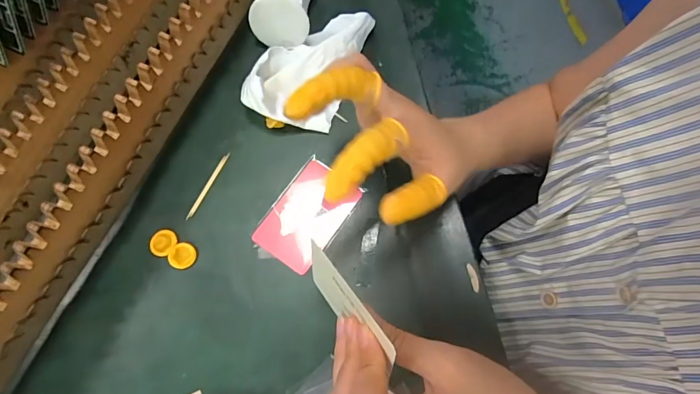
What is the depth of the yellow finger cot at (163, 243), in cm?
33.1
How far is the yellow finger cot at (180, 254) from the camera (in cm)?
32.8
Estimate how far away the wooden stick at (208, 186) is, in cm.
34.6
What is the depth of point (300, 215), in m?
0.336
